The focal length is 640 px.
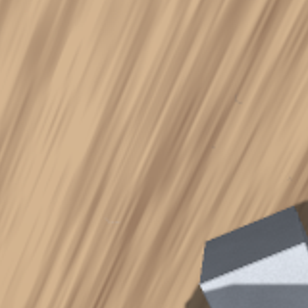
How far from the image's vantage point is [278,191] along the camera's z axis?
0.211 metres

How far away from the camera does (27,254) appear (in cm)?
22.6

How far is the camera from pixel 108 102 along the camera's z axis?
0.212 metres

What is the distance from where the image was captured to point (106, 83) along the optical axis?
0.211 m

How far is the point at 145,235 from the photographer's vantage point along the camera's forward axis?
220 mm

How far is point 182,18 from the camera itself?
0.203 metres
